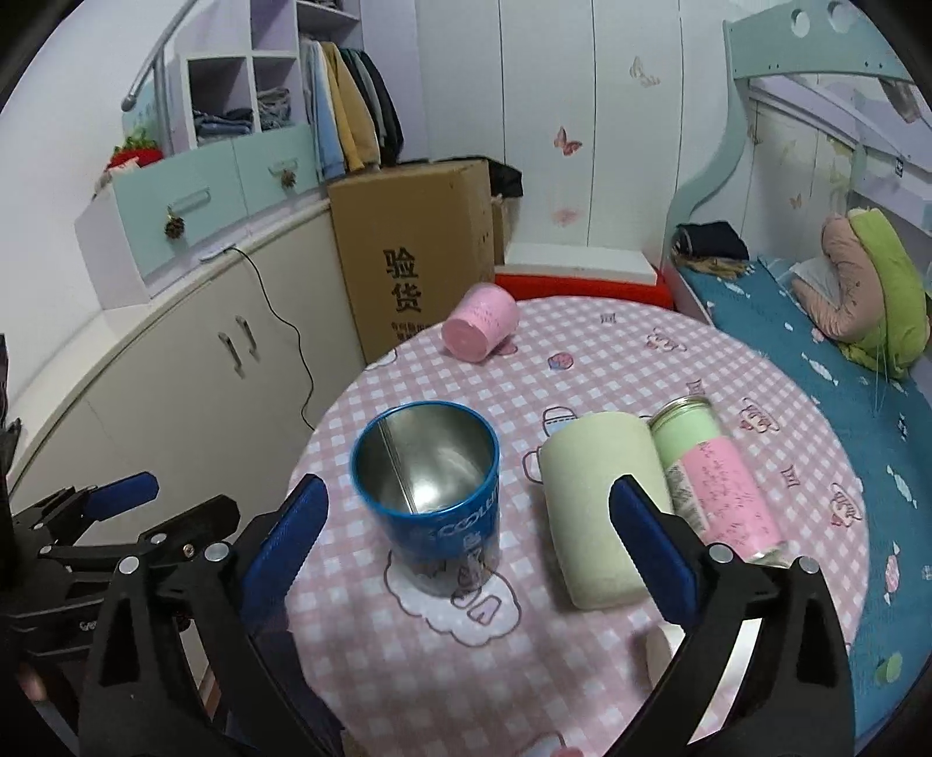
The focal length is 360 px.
The blue metal cup near x=431, y=501 lies at roughly 14.8 cm from the camera.
A string stretched from the pink checked tablecloth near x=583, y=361 to the blue metal cup near x=431, y=501 would measure 27.5 cm.
The physical width of the pink cup near x=481, y=324 comes out to 6.1 cm.
Comparing the cardboard box and the pink cup near x=481, y=324, the smaller distance from the camera belongs to the pink cup.
The pink checked tablecloth has a depth from the camera of 37.4 cm.
